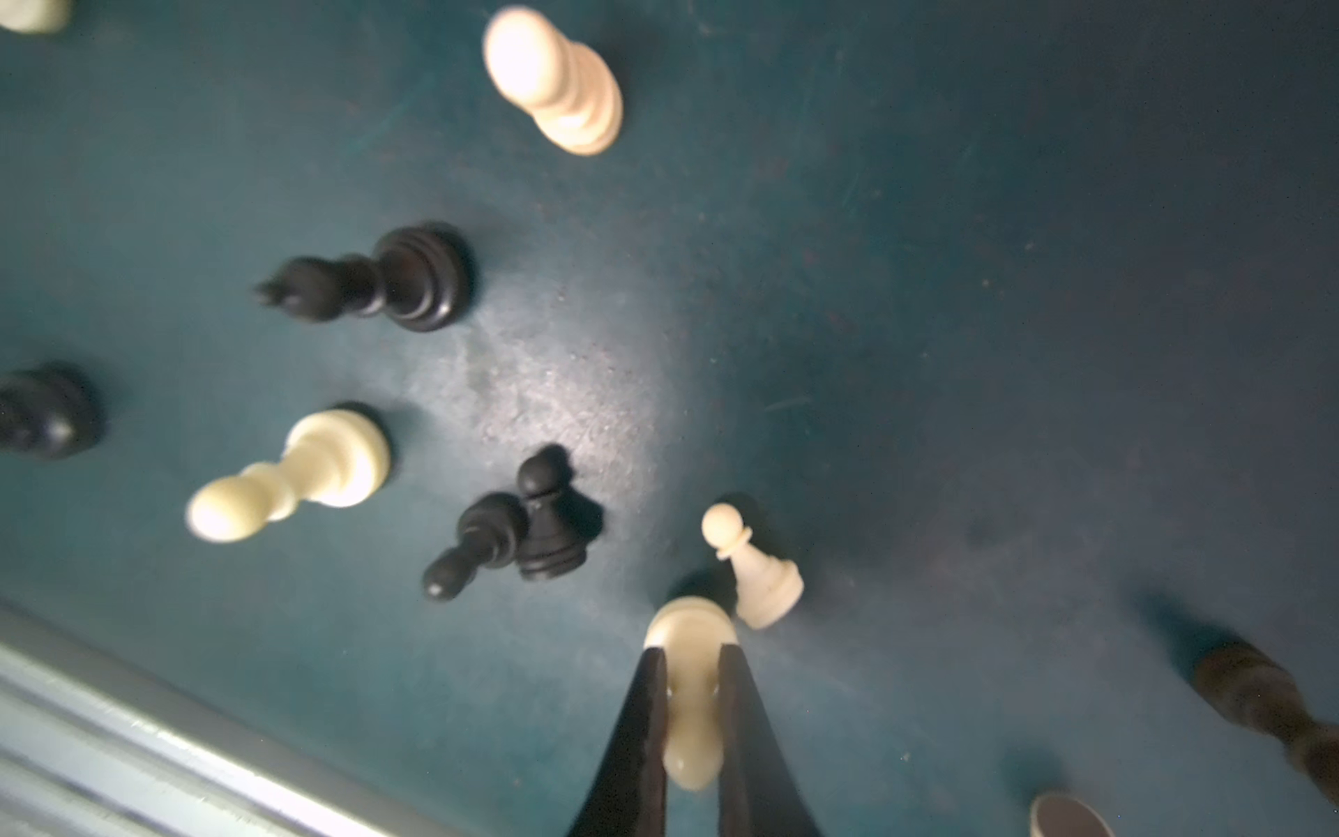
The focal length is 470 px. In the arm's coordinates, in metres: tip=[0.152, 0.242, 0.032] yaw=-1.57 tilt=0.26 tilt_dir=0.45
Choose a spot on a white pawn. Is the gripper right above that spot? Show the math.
White pawn: at (332, 469)
Where the gripper would land: (679, 680)
Error right in the image ≈ -0.078 m
Error up in the image ≈ 0.036 m
Image right, in the arm's axes = (cos(yaw), sin(yaw)) = (cos(-1.57), sin(-1.57)) = (0.001, -1.000)
Image up, in the arm's axes = (-sin(yaw), cos(yaw)) = (1.000, 0.001)
Move = error right × image right + error up × image up = -0.078 × (0.001, -1.000) + 0.036 × (1.000, 0.001) = (0.036, 0.078) m
Target = tip + move = (0.152, 0.242) + (0.036, 0.078) = (0.188, 0.320) m
Distance to move = √(0.036² + 0.078²) = 0.086 m
Lined up (within 0.02 m)? 0.086 ≥ 0.02, so no
